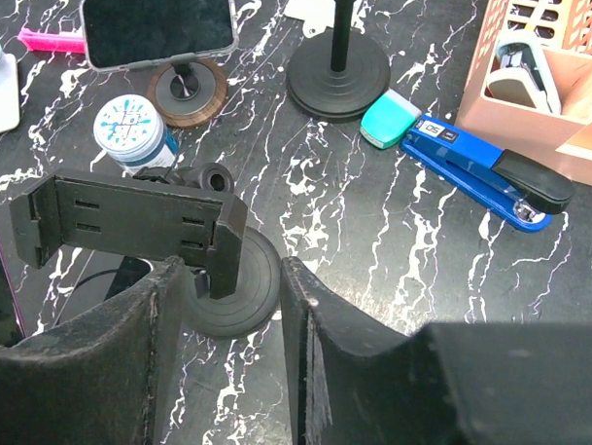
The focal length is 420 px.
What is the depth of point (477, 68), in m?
0.410
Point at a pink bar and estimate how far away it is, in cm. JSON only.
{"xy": [38, 41], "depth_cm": 51.9}
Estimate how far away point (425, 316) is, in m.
0.383
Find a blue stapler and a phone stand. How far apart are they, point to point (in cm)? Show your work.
Blue stapler: at (510, 182), depth ≈ 35.9 cm
Phone stand: at (335, 84), depth ≈ 44.5 cm
Offset across the image ≈ 17.3 cm
Depth offset = 44.5 - 35.9 = 8.6 cm
Straight-line distance = sqrt(offset across the image^2 + depth offset^2) = sqrt(17.3^2 + 8.6^2) = 19.3 cm
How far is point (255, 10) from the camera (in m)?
0.513
